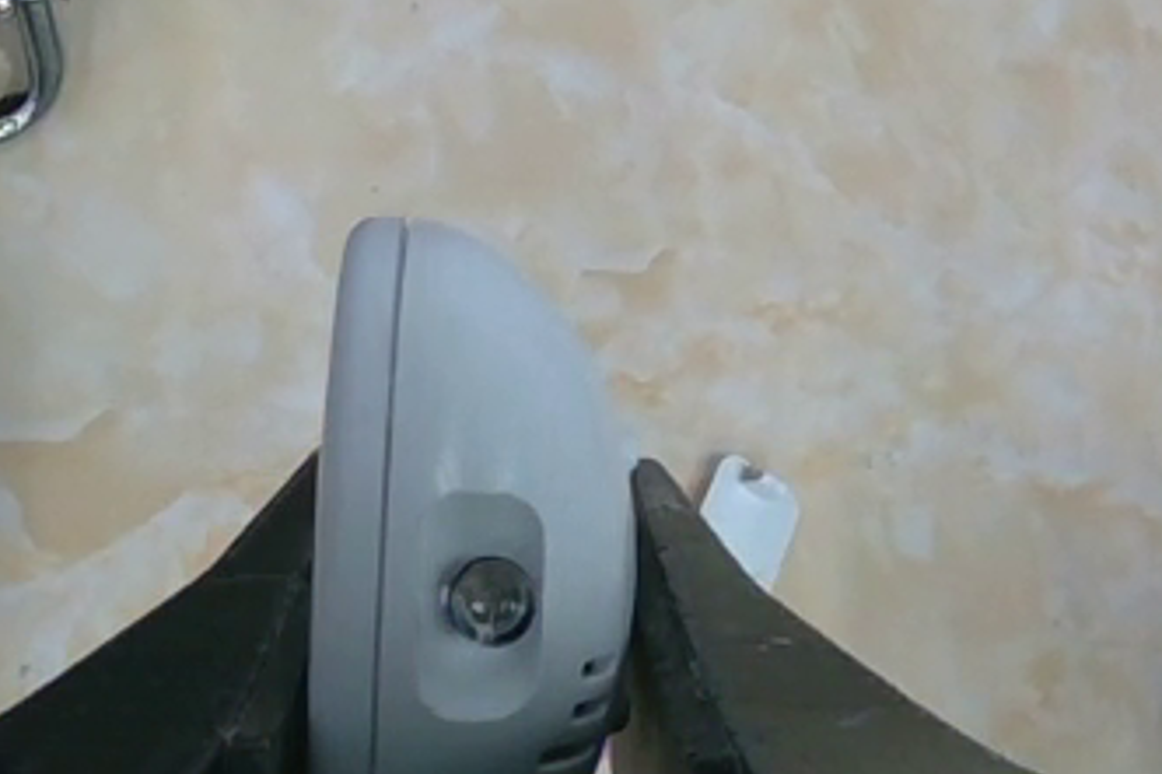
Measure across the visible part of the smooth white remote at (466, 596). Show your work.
Real size ≈ 1.8 cm
Edge pixels: (314, 589), (632, 604)
Size in pixels = sqrt((632 - 314)^2 + (604 - 589)^2) = 318 px
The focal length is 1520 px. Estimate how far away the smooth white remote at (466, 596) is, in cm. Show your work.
Distance = focal length * real size / size in pixels = 1520 * 1.8 / 318 = 8.6 cm
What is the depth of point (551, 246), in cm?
37.9
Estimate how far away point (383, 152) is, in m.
0.37
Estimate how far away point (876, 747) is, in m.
0.08
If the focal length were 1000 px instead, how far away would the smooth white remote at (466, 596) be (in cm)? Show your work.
Distance = focal length * real size / size in pixels = 1000 * 1.8 / 318 = 5.7 cm
